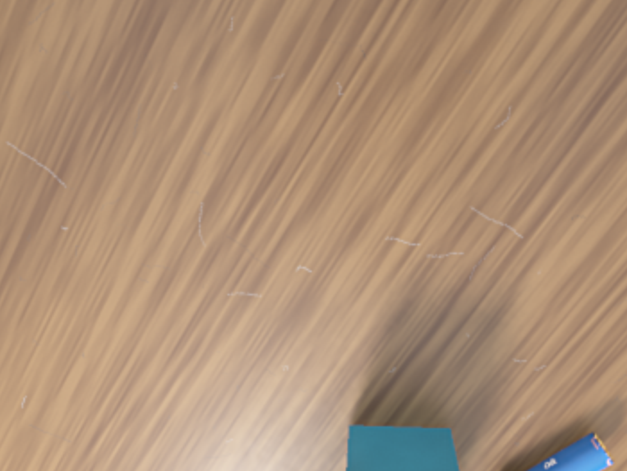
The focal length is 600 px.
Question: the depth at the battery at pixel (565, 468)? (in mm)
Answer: approx. 238 mm

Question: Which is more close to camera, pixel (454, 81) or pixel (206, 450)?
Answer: pixel (454, 81)

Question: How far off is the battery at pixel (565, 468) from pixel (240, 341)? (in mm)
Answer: approx. 144 mm

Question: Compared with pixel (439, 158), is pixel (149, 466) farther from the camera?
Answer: yep

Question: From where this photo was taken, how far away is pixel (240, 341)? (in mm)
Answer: approx. 249 mm

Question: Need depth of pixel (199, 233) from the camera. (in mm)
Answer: approx. 237 mm

